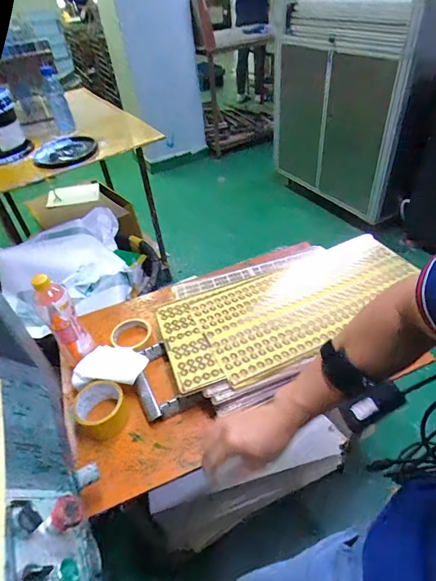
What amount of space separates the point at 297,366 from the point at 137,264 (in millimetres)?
706

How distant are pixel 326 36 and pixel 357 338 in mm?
2202

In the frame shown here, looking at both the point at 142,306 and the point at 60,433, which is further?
the point at 142,306

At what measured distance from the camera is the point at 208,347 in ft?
2.368

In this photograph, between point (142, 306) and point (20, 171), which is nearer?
point (142, 306)

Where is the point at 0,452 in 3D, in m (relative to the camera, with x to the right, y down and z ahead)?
(-0.286, 0.212, 0.471)

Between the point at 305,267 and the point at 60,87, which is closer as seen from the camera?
the point at 305,267

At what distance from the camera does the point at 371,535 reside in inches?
16.08

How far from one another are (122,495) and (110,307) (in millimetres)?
453

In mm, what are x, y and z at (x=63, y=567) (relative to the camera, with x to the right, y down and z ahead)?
(-175, 314, 406)

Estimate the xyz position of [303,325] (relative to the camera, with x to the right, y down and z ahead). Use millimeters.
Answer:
(179, 73, 750)

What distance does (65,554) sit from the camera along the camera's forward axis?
1.403ft

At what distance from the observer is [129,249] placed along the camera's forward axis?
1318 mm

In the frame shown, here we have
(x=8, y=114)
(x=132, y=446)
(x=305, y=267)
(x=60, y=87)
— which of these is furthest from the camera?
(x=60, y=87)

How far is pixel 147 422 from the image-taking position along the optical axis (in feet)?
2.213

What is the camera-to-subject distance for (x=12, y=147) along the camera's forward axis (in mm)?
1231

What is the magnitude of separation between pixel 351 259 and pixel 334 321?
20.4cm

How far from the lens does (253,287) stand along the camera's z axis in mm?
846

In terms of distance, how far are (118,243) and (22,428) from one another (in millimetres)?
846

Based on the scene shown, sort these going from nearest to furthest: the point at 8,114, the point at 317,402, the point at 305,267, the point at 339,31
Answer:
the point at 317,402 < the point at 305,267 < the point at 8,114 < the point at 339,31

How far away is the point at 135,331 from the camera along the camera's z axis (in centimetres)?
85.4

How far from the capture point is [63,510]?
1.436 ft

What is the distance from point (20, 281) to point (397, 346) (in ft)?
3.397
